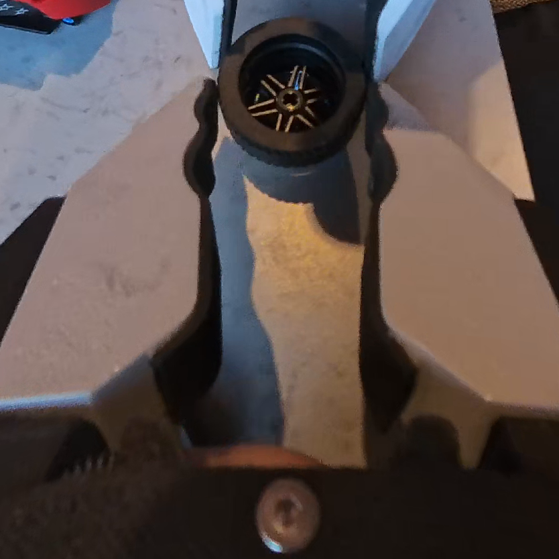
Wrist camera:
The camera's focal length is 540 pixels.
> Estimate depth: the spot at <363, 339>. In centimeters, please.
8.2 centimeters
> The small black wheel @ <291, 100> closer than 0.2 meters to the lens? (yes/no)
Yes
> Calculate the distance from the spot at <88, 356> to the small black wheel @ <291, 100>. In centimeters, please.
10.0 centimeters
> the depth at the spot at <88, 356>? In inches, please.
2.9 inches
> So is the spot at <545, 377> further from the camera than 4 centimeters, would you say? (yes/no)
Yes
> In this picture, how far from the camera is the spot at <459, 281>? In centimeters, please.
8.0 centimeters
